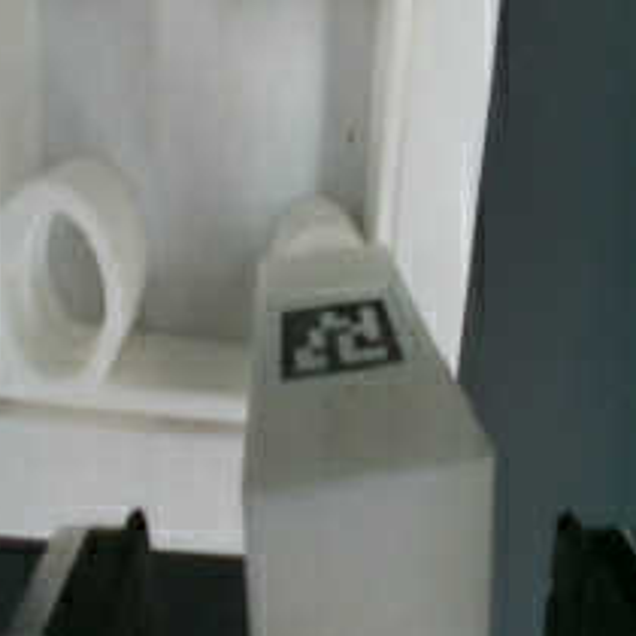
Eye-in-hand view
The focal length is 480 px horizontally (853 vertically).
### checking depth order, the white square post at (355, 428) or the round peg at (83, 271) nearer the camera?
white square post

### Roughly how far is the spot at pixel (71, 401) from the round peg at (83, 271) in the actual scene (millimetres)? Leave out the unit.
28

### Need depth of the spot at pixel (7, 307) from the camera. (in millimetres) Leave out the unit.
121

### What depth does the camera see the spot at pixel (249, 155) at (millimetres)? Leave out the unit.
143

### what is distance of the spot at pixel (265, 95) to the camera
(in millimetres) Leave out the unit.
141

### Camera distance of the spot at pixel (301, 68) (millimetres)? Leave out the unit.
140

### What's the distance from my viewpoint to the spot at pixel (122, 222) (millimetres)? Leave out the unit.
131

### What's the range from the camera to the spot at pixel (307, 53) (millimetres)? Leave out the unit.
139

